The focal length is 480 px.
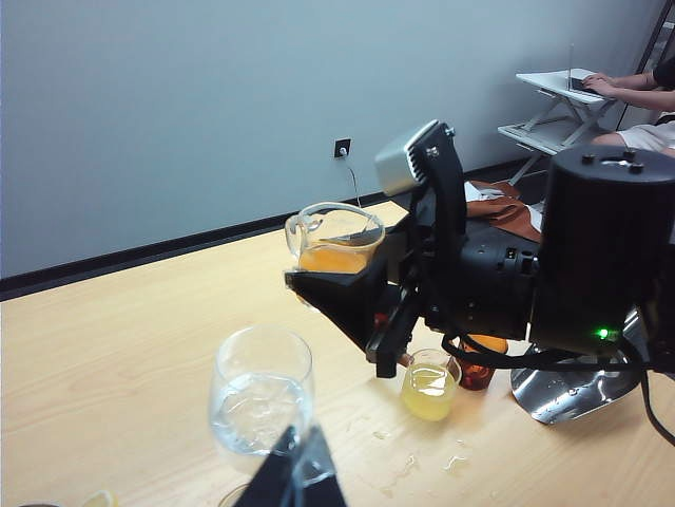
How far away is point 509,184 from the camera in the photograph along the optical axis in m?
3.201

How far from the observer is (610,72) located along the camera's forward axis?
144.03 inches

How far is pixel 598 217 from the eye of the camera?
0.232 metres

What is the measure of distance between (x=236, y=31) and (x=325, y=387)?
5.309ft

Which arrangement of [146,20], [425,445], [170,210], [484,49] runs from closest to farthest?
[425,445] → [146,20] → [170,210] → [484,49]

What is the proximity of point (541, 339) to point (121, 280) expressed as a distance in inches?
23.74

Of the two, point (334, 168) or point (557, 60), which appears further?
point (557, 60)

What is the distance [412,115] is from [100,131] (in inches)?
62.03

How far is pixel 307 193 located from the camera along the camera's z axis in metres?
2.463

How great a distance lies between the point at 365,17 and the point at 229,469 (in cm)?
206.8

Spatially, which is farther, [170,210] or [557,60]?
[557,60]

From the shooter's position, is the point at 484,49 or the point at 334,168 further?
the point at 484,49

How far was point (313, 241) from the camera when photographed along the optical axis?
328 millimetres

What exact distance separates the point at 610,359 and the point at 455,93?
269.3 centimetres

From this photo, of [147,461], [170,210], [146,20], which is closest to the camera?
[147,461]

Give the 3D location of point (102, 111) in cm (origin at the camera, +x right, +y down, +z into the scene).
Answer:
(-84.2, -49.5, 166.5)

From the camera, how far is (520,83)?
10.083ft

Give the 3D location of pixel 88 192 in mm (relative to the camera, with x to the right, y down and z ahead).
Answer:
(-960, -230, 1789)

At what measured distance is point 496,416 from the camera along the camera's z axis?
564 millimetres

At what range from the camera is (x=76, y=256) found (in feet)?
6.150

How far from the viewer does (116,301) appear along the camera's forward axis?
65.3cm

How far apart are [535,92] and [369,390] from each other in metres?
3.169

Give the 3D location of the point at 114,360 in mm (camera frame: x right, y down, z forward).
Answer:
(-273, 124, 566)
